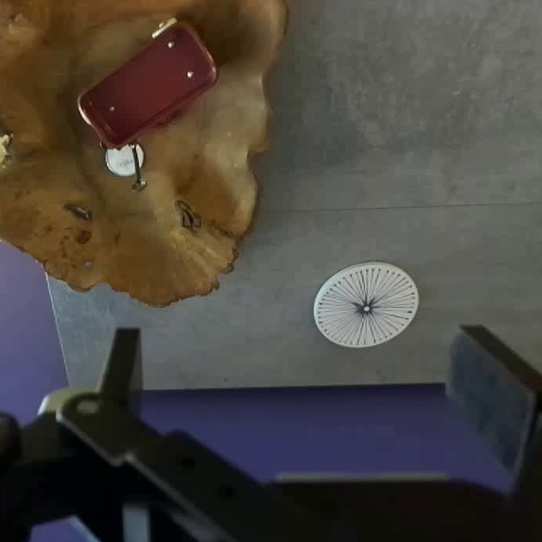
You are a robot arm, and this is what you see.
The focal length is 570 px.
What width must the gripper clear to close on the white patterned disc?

105mm.

